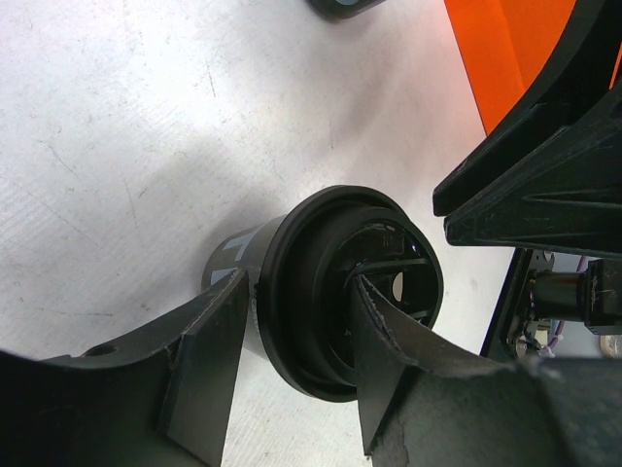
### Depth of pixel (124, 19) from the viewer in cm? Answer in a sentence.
Pixel (124, 19) sits about 19.6 cm away.

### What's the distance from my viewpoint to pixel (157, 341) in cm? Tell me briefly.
8.1 cm or so.

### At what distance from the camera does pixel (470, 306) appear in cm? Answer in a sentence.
It's roughly 41.0 cm from the lens.

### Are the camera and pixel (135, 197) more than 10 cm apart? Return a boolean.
true

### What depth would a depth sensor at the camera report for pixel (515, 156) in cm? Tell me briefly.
17.9 cm from the camera.

